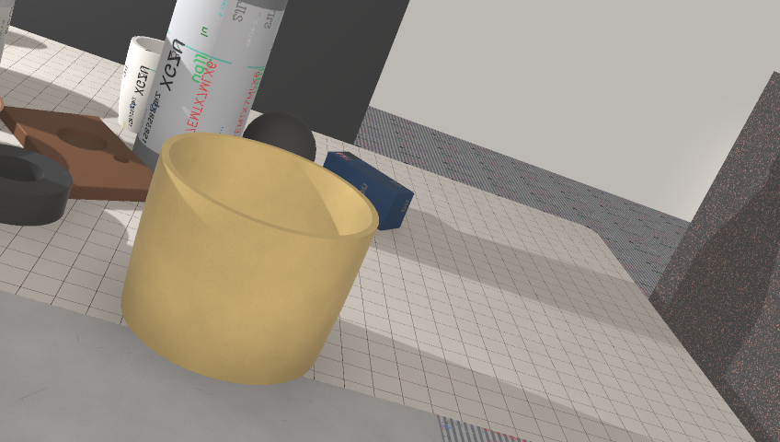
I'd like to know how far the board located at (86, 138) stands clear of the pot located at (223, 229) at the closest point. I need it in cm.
8.0
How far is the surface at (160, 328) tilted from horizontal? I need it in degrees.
86
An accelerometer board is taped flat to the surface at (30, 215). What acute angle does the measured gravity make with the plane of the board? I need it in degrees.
0
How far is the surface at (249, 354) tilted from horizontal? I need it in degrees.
86
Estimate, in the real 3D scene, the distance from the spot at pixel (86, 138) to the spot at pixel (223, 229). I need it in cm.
26.5
